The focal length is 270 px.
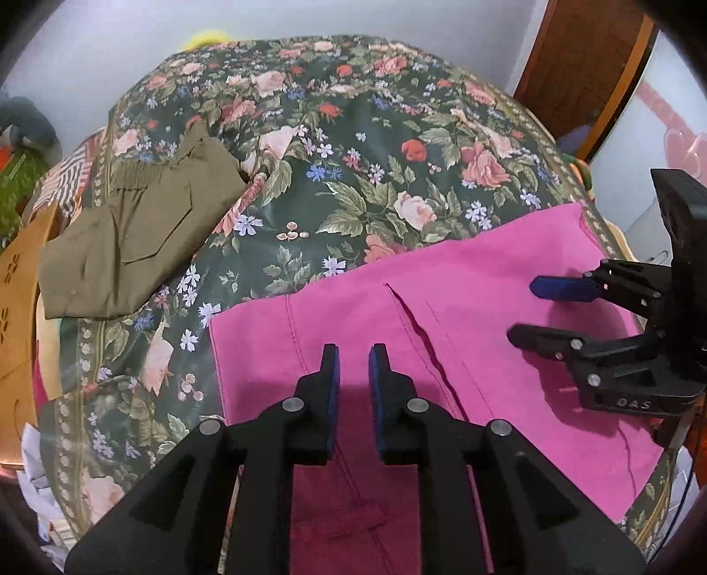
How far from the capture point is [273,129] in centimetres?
20.9

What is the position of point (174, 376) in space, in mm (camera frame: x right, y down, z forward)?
(-98, 50, 117)

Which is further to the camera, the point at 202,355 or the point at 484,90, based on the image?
the point at 484,90

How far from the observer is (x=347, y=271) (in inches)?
5.76

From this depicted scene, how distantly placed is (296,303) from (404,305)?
53 millimetres

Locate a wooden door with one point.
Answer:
(583, 67)

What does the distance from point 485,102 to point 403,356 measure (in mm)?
414

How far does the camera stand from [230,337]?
0.376 feet

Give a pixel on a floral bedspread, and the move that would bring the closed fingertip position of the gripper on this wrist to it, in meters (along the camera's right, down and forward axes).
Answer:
(354, 155), offset (-0.001, -0.142, 0.076)

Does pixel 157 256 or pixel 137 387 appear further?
pixel 157 256

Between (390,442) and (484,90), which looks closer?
(390,442)

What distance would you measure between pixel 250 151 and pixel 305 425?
0.25m

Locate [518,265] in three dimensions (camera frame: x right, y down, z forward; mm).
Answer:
(123, -15, 176)

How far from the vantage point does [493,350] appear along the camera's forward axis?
136 millimetres

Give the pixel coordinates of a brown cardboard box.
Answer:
(18, 319)

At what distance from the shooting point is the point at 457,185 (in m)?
0.22

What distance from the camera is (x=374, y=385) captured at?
90 mm

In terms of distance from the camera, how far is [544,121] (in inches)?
55.25

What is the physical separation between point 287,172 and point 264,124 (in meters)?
0.10

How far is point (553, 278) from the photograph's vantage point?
16.3 centimetres
